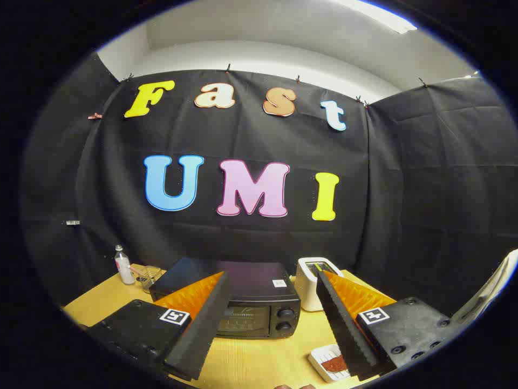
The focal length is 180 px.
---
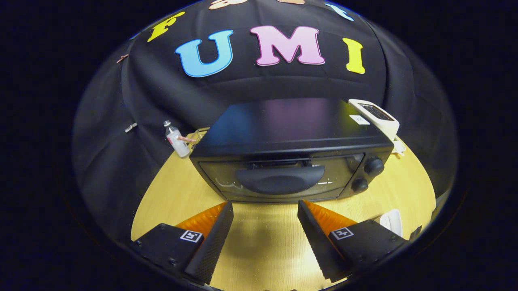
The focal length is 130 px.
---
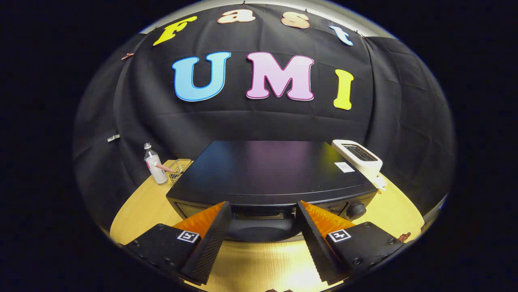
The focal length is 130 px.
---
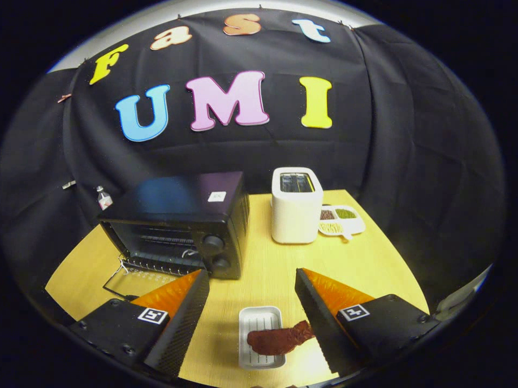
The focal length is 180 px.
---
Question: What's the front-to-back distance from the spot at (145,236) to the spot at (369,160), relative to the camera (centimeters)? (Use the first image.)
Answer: 29.2 cm

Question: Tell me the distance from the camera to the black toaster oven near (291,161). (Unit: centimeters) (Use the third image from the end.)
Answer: 16.3 cm

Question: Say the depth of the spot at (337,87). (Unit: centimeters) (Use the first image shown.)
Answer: 107.1 cm

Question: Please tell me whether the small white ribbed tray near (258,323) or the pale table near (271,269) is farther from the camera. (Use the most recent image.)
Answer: The pale table

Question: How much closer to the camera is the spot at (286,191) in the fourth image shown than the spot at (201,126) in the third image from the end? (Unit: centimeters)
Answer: 38.6 cm

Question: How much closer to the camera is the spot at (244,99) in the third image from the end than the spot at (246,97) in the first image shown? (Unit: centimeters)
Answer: 21.4 cm

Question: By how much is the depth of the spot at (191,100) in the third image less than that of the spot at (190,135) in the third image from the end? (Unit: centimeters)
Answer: 13.8 cm

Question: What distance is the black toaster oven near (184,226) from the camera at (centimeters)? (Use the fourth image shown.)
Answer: 26.3 cm

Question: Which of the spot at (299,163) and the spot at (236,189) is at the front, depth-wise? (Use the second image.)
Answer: The spot at (299,163)

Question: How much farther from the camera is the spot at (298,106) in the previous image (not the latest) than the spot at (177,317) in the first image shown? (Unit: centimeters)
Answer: 59.0 cm

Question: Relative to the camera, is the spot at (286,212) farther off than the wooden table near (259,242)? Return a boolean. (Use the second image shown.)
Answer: True

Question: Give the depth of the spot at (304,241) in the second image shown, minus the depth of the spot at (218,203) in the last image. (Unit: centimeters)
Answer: -10.6 cm

